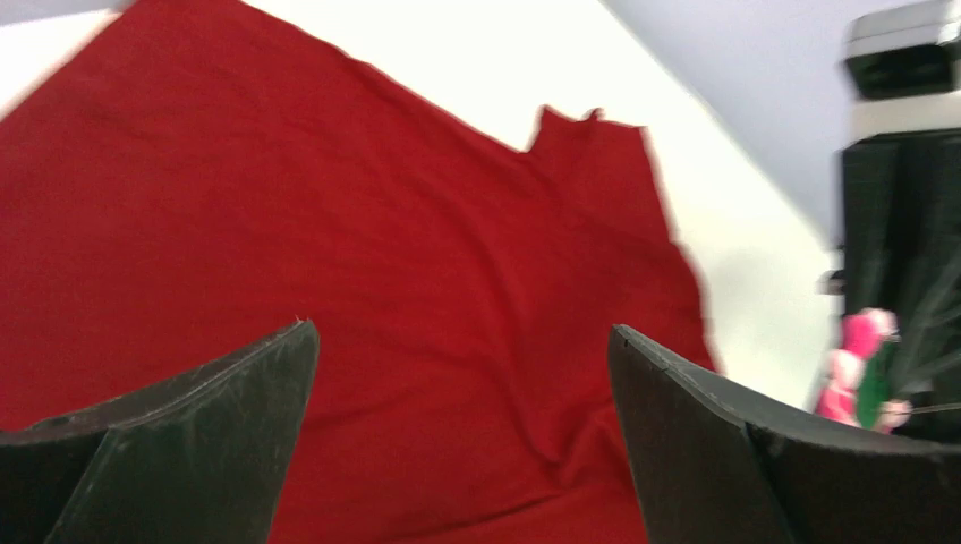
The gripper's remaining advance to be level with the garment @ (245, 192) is 7.9 in.
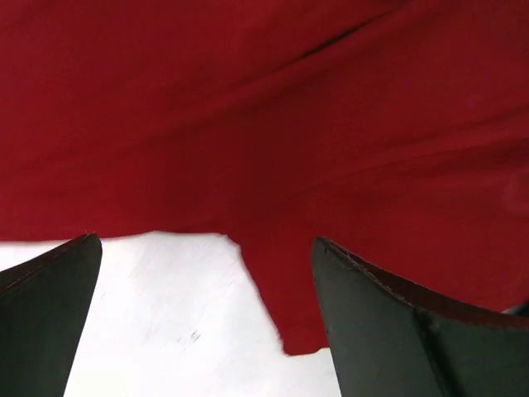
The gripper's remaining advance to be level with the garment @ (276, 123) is 3.1 in.
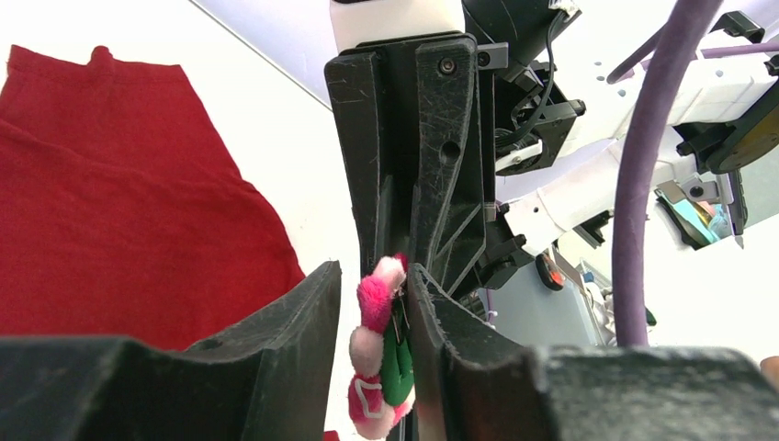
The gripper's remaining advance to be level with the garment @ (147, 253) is 4.1 in.
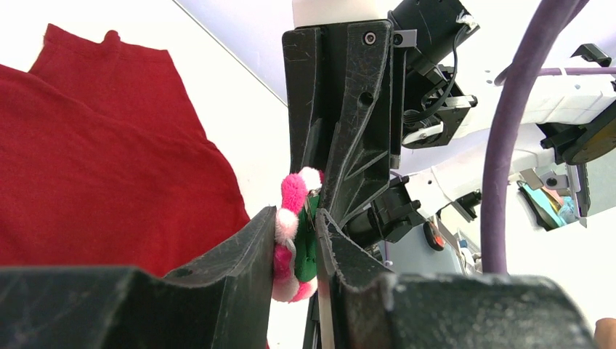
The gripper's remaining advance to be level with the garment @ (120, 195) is 4.1 in.
